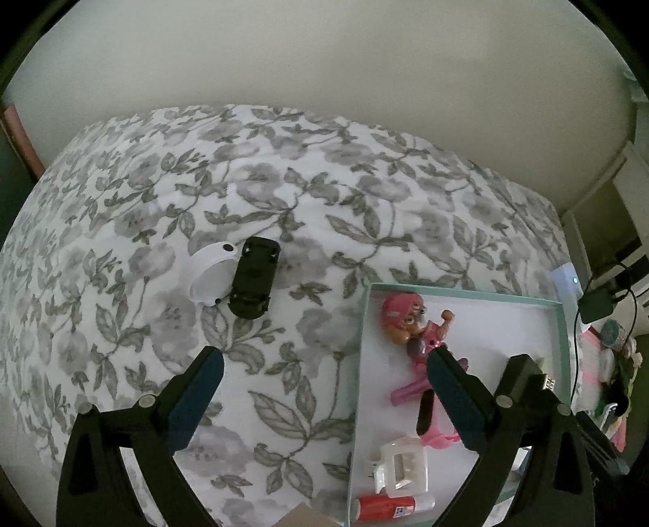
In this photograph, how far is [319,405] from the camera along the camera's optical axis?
19.2cm

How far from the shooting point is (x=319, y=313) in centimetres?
22.4

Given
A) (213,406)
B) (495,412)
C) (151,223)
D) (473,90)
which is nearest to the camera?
(495,412)

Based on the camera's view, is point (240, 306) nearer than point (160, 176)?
Yes

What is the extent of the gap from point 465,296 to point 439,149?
27.4 cm

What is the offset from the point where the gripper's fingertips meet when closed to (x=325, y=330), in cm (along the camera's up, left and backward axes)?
(-1.1, -0.2, -8.8)

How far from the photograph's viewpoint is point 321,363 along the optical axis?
207mm

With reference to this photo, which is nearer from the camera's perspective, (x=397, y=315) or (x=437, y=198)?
(x=397, y=315)

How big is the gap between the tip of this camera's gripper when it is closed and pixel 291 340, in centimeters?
8.9

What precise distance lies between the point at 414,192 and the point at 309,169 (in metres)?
0.14

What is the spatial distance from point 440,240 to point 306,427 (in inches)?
9.55

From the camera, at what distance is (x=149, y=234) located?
241 millimetres

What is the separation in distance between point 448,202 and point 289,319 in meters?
0.26

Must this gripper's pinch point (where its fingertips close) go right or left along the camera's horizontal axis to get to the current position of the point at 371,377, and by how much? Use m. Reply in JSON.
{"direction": "right", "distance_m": 0.042}

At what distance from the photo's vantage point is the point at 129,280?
21.6cm

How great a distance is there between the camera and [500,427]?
0.05m

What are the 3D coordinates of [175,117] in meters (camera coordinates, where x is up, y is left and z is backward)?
(0.313, 0.289, -0.345)

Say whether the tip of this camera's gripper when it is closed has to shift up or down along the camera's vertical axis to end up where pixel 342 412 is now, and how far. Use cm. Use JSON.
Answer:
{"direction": "down", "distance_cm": 7.9}

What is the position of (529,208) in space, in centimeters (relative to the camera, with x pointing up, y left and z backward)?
(12.7, -37.6, -32.7)

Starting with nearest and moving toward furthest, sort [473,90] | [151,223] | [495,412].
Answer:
[495,412], [151,223], [473,90]

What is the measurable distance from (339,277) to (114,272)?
262 mm

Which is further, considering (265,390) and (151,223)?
(151,223)

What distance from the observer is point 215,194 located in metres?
0.27

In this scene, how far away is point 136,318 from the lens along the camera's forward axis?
0.20 metres

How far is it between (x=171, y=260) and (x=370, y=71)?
41.0 centimetres

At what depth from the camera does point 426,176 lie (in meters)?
0.31

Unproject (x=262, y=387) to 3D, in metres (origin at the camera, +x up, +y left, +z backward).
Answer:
(-0.093, 0.052, -0.193)
